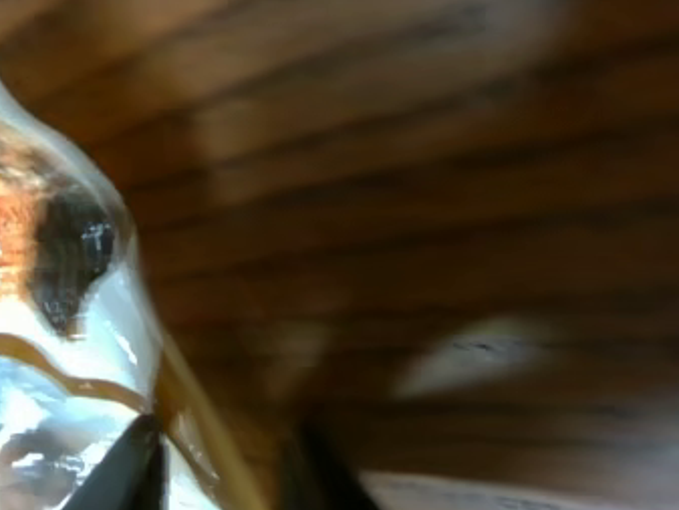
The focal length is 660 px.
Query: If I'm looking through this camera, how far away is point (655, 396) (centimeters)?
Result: 7.8 cm.
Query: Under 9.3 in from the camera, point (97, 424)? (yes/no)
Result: Yes.
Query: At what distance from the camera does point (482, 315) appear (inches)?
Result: 3.2 in.
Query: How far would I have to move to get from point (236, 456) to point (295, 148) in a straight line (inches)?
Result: 2.1 in.
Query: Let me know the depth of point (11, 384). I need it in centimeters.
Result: 9.8 cm.
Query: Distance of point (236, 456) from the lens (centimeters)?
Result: 10.3 cm.
